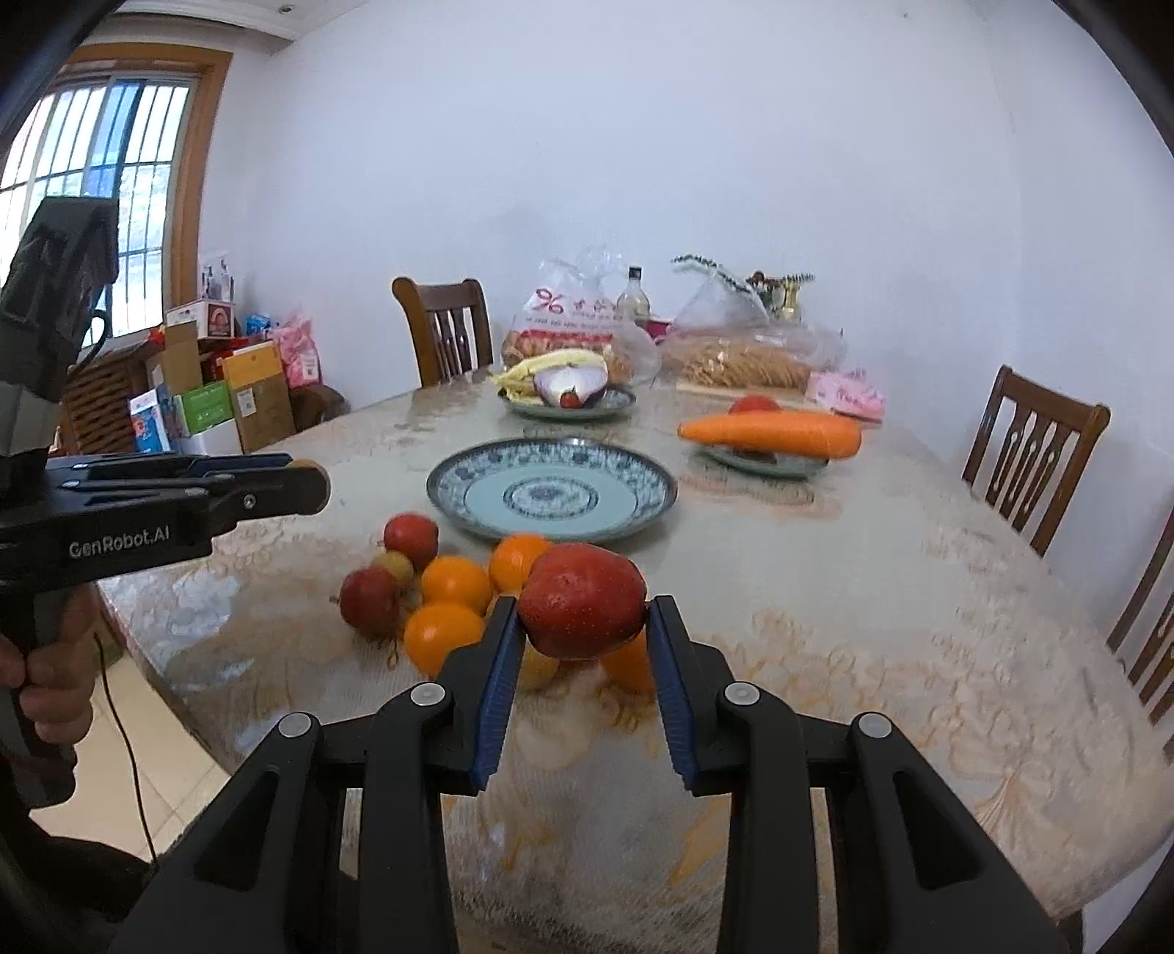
I'm about to grab the red fruit near (580,604). How wide is it?
Maybe 32 millimetres.
I need the actual distance from the carrot near (776,432) to the red fruit near (580,604), not the on-screen one.
It comes to 348 millimetres.
Tell me the distance from the viewpoint to the small yellow fruit near (393,561).
Somewhere near 211 millimetres.
Now determine: the carrot near (776,432) or the blue-patterned plate near (560,488), which is farther from the camera?
The carrot is further.
How much distance lies between the blue-patterned plate near (560,488) and the blue patterned plate near (617,402), point to point?
They're about 260 millimetres apart.
depth of the blue patterned plate near (617,402)
564 millimetres or so.
